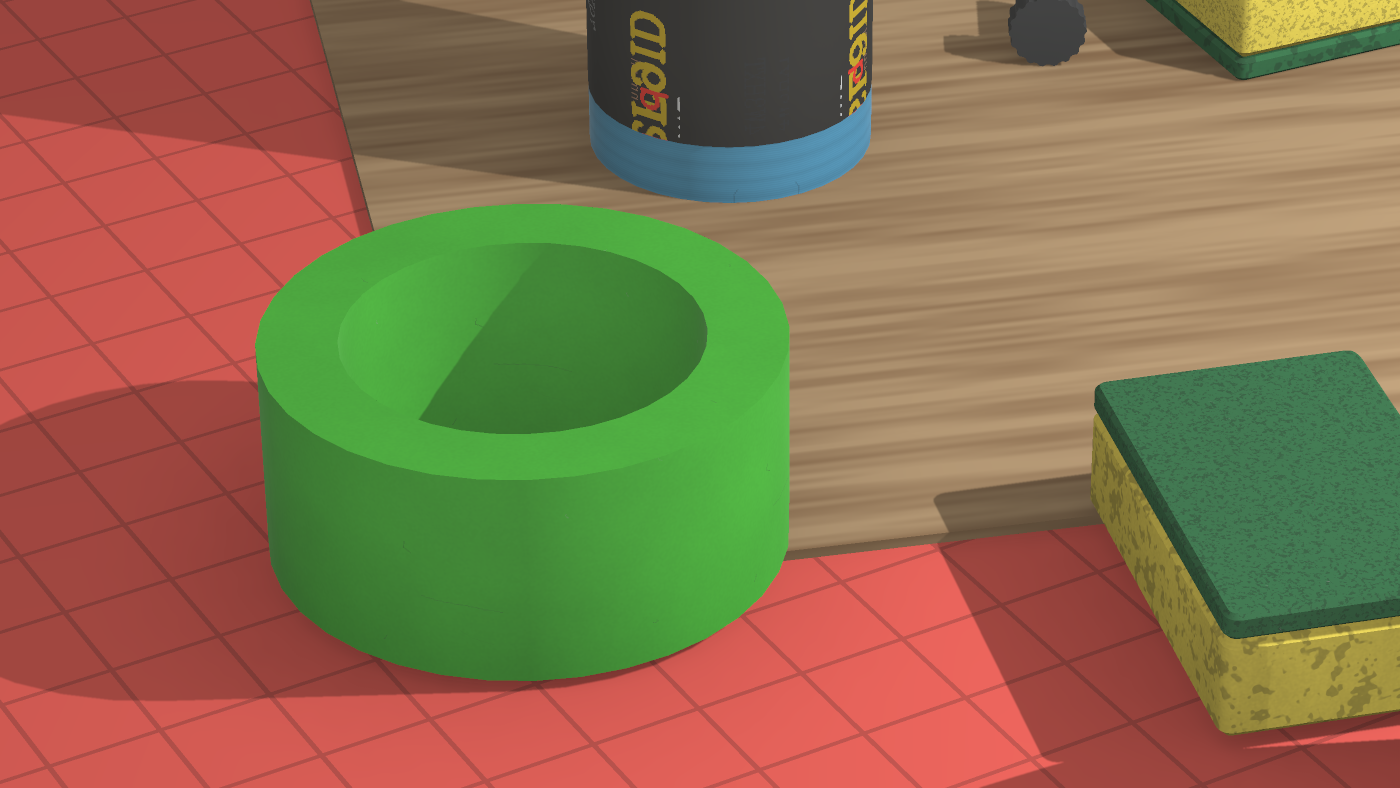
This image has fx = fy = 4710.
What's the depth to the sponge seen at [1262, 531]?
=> ~93.5 cm
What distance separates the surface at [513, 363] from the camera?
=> ~101.4 cm
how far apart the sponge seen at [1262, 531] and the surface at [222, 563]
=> ~21.8 cm
